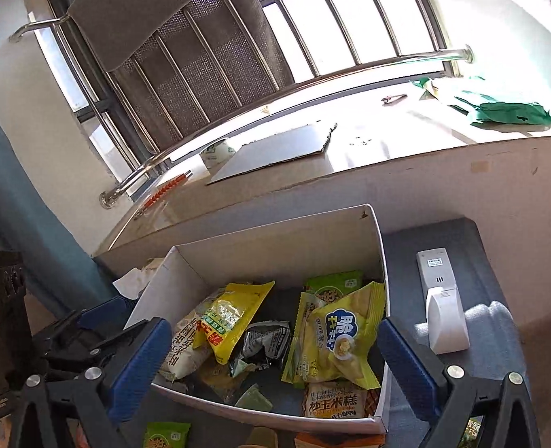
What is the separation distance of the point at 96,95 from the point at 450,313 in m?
1.262

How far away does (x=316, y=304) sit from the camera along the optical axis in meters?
0.265

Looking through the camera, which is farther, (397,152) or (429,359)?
(397,152)

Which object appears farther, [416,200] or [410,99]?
[410,99]

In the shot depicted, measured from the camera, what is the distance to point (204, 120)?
774mm

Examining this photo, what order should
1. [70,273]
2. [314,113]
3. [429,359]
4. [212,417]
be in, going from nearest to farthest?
1. [429,359]
2. [212,417]
3. [70,273]
4. [314,113]

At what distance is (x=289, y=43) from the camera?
1.909 feet

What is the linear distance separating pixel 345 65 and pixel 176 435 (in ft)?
2.854

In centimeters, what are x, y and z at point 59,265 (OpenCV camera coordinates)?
(-55.3, 8.9, 45.3)

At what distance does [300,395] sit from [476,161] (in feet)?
1.262

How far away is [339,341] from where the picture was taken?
0.192 meters

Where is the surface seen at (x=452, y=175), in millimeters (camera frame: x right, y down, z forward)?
(251, -76, 285)

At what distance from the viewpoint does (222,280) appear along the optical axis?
1.238ft

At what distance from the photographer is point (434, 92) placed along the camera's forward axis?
42.9 cm

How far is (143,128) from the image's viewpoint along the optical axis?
0.814 m

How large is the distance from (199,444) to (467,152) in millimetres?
520

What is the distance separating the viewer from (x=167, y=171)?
981mm

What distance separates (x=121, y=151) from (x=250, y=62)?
23.59 inches

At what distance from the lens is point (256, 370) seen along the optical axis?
10.46 inches

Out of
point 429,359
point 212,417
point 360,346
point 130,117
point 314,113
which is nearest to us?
point 429,359

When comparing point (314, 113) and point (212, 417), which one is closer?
point (212, 417)

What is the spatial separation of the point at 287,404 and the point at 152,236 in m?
0.412

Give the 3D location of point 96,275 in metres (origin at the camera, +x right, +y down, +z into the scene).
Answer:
(-0.497, 0.129, 0.548)
